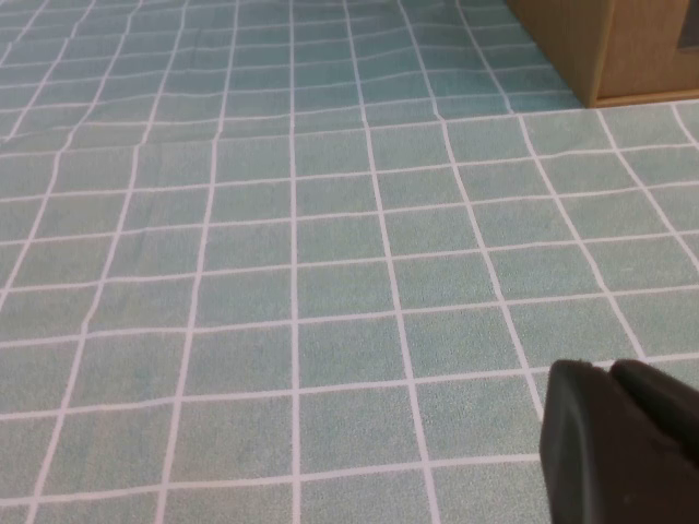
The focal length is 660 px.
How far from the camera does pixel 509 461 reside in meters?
0.131

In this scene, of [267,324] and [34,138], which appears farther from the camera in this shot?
[34,138]

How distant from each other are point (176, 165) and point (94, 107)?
0.068 meters

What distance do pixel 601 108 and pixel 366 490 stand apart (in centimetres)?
17.1

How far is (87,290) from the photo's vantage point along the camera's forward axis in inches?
7.17

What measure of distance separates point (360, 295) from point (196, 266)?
48mm

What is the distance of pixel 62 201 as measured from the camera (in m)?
0.219

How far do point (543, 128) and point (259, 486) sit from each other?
162mm

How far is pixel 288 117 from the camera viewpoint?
0.250 m

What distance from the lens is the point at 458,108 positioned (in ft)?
0.806

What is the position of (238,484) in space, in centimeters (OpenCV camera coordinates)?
(-2.0, 4.2, 13.1)

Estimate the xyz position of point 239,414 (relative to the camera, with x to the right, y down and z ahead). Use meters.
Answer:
(-0.022, 0.031, 0.144)

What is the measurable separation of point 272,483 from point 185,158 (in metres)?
0.135

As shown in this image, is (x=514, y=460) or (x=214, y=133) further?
(x=214, y=133)

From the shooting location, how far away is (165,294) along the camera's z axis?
0.176m

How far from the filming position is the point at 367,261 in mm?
181

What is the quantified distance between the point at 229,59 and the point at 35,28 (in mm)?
121

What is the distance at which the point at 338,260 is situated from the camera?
0.182m

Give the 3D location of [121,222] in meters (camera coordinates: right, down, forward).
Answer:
(-0.068, -0.015, 0.204)

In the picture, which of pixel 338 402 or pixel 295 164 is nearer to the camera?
pixel 338 402

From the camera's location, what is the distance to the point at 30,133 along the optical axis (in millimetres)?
256
